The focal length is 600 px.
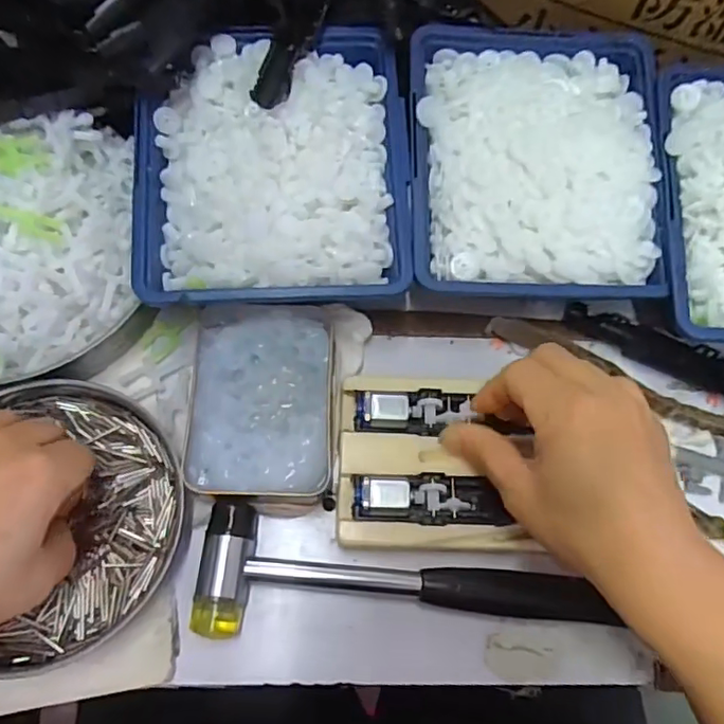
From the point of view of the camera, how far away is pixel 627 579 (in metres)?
0.241

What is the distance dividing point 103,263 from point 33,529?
0.465 feet

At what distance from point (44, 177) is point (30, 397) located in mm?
114

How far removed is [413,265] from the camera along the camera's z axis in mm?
317

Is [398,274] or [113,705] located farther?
[113,705]

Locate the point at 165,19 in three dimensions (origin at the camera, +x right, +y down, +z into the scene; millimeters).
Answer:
(-101, -176, 309)

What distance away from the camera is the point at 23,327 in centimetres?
31.0

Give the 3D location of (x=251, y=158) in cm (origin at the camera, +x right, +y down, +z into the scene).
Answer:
(-5.8, -10.7, 31.6)

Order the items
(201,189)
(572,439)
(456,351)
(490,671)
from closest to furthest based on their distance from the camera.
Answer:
(572,439)
(490,671)
(201,189)
(456,351)

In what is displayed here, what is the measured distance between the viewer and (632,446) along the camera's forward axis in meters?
0.251

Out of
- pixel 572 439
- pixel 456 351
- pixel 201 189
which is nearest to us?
pixel 572 439

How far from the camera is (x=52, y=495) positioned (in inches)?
9.83

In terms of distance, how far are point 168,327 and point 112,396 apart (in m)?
0.053

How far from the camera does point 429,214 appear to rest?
1.083 feet

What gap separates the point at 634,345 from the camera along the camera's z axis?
0.365 meters

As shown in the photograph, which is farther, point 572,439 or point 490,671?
point 490,671

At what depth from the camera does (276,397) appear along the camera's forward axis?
34.2 cm

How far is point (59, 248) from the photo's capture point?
316 mm

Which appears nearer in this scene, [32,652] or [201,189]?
[32,652]

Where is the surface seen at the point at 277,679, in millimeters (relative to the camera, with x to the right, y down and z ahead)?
(-40, 152, 288)

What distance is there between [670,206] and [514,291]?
96mm

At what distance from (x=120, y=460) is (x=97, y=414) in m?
0.029

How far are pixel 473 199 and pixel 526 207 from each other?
0.029 metres
